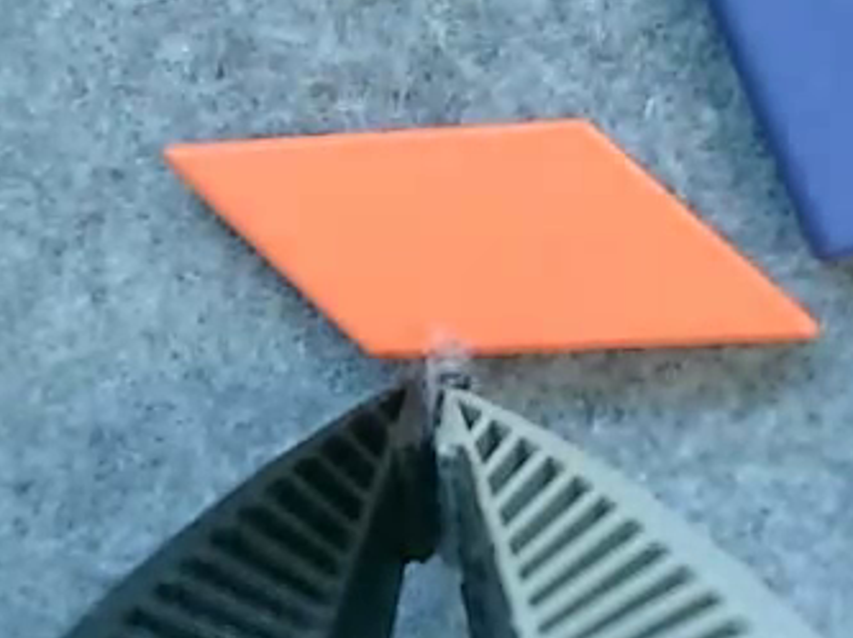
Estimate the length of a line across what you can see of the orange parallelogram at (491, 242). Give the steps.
Physical size ≈ 2.5 cm
Edges: (486, 125), (496, 355)
Size in pixels = sqrt((496 - 486)^2 + (355 - 125)^2) = 230 px
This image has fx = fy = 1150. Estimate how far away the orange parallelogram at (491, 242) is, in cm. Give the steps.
Distance from the camera = focal length * physical size / size in pixels = 1150 * 2.5 / 230 = 12.5 cm
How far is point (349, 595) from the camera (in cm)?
9.5
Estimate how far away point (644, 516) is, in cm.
9.6
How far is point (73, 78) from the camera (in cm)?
14.1
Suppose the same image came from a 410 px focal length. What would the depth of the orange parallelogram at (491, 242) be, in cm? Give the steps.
Distance from the camera = focal length * physical size / size in pixels = 410 * 2.5 / 230 = 4.5 cm
